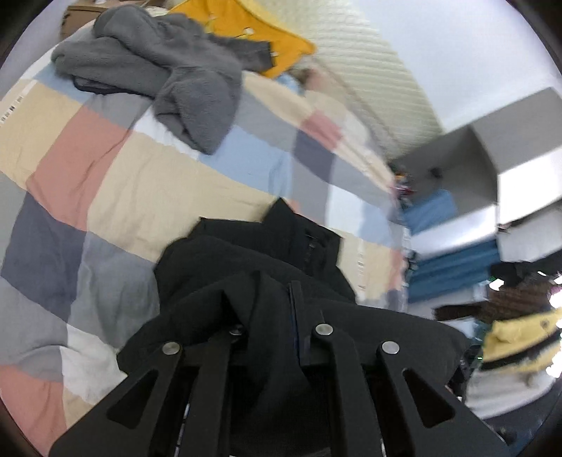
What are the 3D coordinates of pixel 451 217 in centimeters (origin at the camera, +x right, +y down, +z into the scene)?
(121.9, -10.2, 116.4)

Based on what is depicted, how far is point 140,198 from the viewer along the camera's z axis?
0.319m

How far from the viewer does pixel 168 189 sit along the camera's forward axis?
363 mm

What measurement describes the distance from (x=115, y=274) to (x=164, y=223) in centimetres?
12.6

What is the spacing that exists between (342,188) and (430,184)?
3.989ft

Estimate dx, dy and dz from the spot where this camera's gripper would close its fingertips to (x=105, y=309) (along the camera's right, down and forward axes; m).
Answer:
(-0.256, 0.080, 0.095)

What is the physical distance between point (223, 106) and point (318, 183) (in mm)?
376

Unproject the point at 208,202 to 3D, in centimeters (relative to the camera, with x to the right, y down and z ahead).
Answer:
(-13.9, -5.8, 41.3)

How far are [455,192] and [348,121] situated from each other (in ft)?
3.492

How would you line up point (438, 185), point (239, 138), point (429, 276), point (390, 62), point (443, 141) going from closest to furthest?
1. point (239, 138)
2. point (390, 62)
3. point (443, 141)
4. point (438, 185)
5. point (429, 276)

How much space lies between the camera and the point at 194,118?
382 millimetres

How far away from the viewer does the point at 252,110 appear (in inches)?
22.04

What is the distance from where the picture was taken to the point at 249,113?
55.1 centimetres

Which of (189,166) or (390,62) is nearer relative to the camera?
(189,166)

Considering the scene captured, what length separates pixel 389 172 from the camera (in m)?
1.052

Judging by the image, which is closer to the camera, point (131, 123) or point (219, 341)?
point (219, 341)

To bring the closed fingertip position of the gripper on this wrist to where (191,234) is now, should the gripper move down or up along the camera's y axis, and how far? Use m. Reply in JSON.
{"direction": "up", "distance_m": 0.030}

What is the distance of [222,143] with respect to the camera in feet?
1.554

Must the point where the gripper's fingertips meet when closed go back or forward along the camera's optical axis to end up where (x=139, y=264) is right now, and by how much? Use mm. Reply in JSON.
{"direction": "forward", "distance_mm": 161}

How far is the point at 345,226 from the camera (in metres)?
0.700

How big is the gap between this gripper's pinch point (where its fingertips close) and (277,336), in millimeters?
52

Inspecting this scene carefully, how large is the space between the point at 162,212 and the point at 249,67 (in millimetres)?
615

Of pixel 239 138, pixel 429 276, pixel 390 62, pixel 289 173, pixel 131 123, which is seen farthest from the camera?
pixel 429 276

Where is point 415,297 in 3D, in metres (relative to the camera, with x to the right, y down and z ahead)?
(1.412, 0.682, 1.838)

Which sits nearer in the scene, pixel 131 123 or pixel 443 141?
pixel 131 123

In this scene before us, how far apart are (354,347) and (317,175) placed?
65.9 centimetres

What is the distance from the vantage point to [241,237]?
378mm
